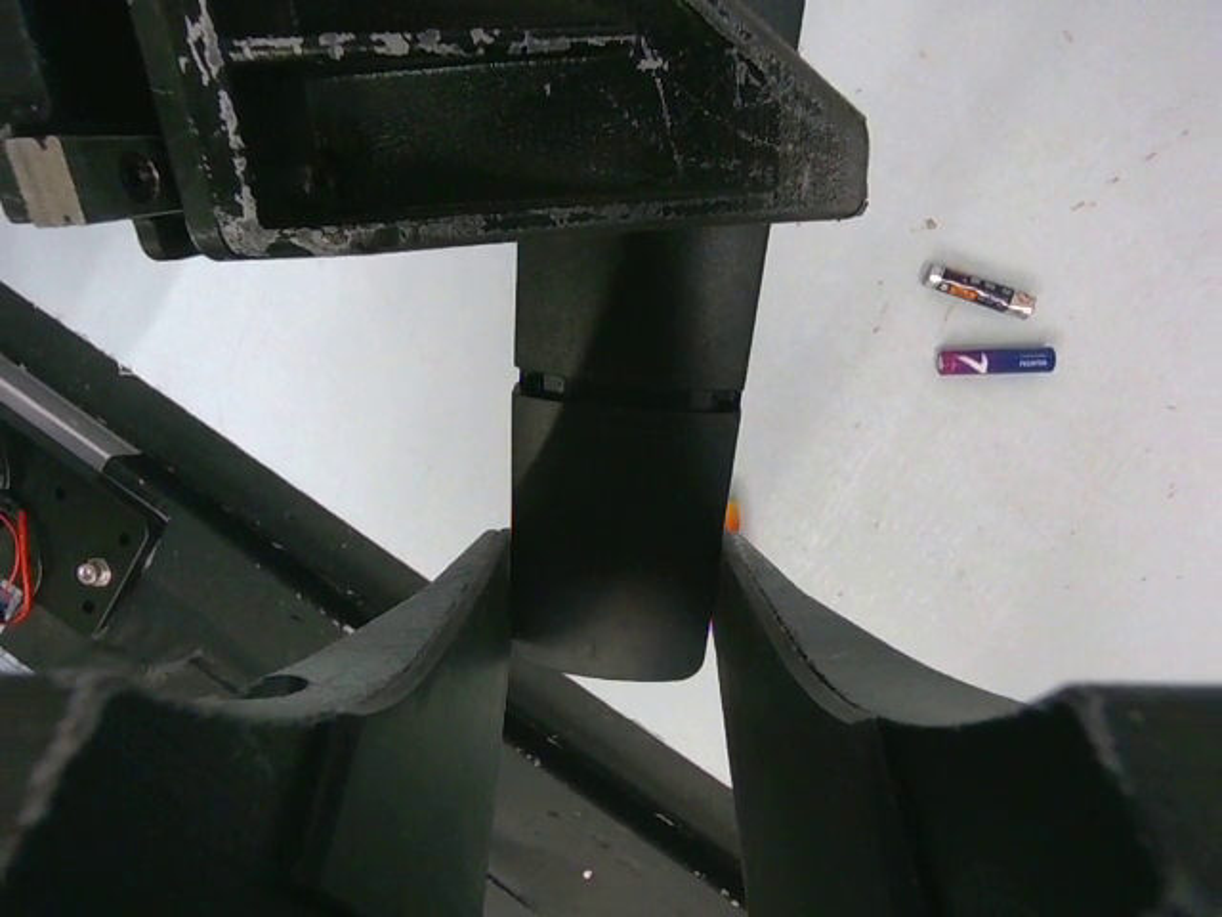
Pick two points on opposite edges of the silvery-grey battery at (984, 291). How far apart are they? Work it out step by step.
True span ≈ 4.4 cm
Endpoints: (927, 272), (1033, 309)
Apparent span = √((1033 - 927)² + (309 - 272)²) = 112 px
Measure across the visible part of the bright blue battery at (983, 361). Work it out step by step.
True span ≈ 4.5 cm
Endpoints: (938, 363), (1054, 360)
Apparent span = √((1054 - 938)² + (363 - 360)²) = 116 px
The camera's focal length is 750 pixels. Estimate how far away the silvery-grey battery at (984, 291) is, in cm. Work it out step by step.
Depth = focal length × true span / apparent span = 750 × 4.4 / 112 = 29.5 cm
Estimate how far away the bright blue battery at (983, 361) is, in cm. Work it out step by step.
Depth = focal length × true span / apparent span = 750 × 4.5 / 116 = 29.1 cm
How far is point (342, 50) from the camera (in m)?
0.088
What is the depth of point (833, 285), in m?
0.312
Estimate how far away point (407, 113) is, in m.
0.093
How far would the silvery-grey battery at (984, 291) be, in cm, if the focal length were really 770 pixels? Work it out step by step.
Depth = focal length × true span / apparent span = 770 × 4.4 / 112 = 30.3 cm
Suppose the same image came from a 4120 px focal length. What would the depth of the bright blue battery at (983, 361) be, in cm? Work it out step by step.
Depth = focal length × true span / apparent span = 4120 × 4.5 / 116 = 159.8 cm
